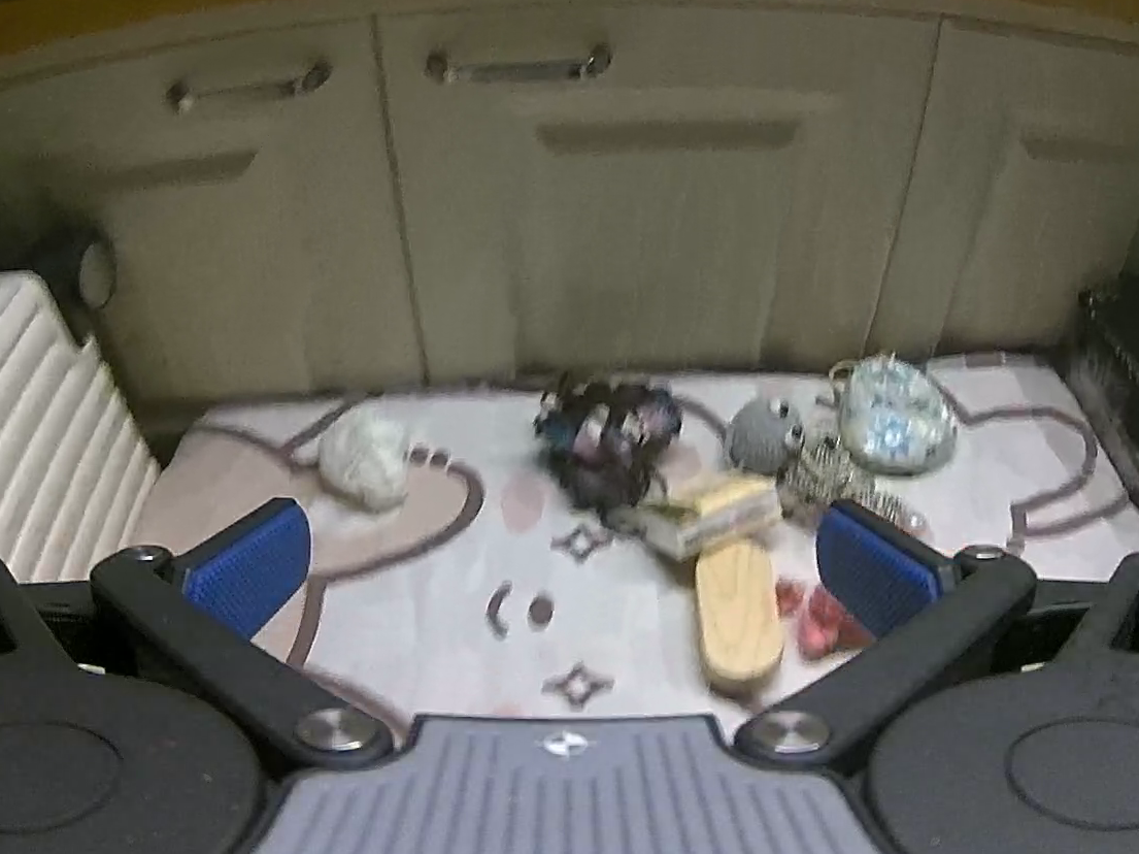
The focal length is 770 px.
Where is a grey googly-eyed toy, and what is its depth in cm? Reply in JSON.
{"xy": [768, 432], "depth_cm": 49.0}
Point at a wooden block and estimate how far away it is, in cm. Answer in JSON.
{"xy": [739, 632], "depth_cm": 38.1}
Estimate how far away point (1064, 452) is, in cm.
49.2
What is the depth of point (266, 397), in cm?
56.3
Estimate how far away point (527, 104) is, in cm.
44.8
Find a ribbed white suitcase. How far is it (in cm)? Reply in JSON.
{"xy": [0, 441], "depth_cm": 33.4}
